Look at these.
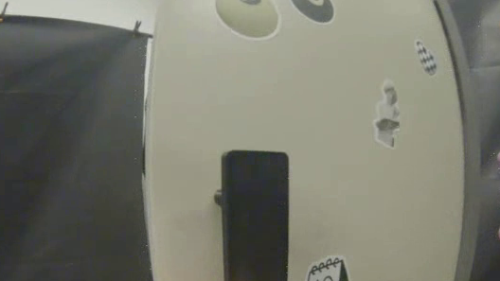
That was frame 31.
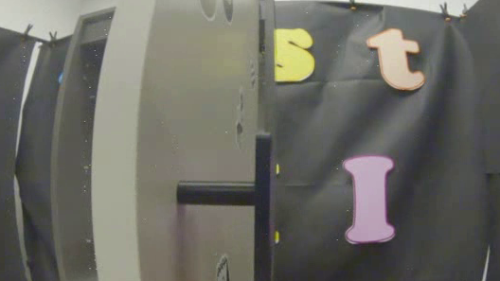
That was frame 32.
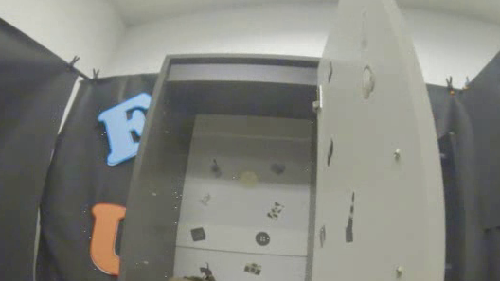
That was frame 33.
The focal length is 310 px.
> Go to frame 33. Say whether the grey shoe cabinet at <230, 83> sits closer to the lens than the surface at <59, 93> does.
Yes
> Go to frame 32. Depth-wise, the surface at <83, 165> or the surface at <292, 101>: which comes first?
The surface at <83, 165>
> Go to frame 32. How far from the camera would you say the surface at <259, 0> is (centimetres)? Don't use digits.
Forty-nine centimetres
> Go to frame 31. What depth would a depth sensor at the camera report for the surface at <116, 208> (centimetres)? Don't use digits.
One hundred fourteen centimetres
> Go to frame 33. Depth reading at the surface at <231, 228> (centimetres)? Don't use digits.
Seventy-eight centimetres
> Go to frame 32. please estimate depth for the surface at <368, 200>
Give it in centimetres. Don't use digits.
Ninety centimetres
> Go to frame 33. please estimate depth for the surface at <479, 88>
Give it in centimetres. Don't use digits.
One hundred seven centimetres
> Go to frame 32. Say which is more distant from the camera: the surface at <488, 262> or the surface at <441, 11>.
The surface at <441, 11>
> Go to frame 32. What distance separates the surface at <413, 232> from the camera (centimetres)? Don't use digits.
Eighty-five centimetres
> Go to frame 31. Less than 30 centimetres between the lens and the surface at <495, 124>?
No
